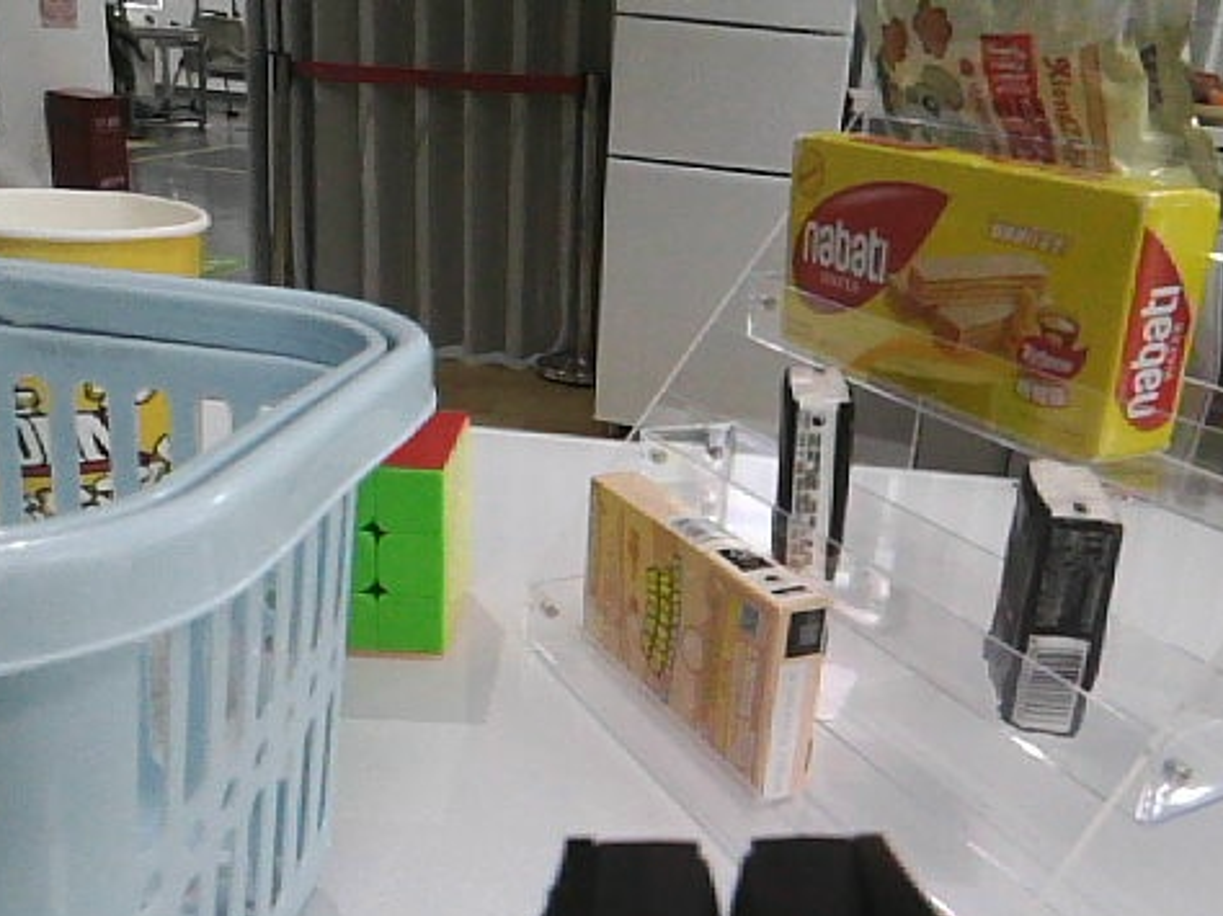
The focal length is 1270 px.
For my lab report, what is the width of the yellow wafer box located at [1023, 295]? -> 8.9 centimeters
